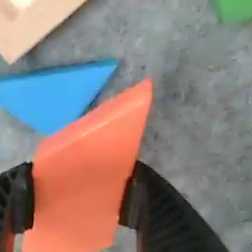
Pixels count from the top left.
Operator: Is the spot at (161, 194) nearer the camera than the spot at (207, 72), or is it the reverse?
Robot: the spot at (161, 194)
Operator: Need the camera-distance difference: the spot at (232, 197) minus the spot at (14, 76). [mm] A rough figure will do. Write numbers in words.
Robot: thirty-seven millimetres
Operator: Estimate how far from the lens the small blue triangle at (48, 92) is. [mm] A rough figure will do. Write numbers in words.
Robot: one hundred forty-six millimetres
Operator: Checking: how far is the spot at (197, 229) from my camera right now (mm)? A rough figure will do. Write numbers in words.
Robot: one hundred three millimetres
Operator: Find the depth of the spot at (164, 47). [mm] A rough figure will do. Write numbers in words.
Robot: one hundred fifty-six millimetres
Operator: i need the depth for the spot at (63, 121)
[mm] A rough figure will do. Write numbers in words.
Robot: one hundred fifty millimetres
